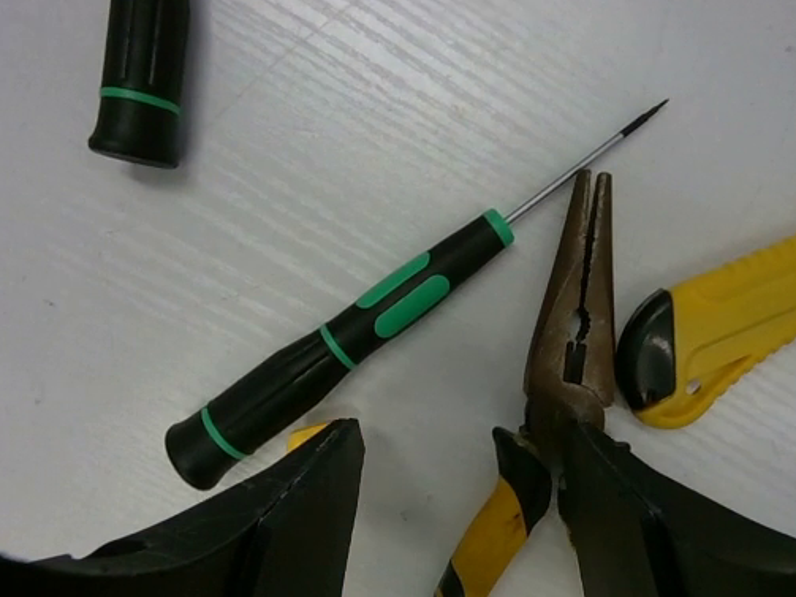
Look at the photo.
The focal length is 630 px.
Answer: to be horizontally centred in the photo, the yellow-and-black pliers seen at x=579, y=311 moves left.
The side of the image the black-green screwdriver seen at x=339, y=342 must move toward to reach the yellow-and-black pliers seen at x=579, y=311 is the right.
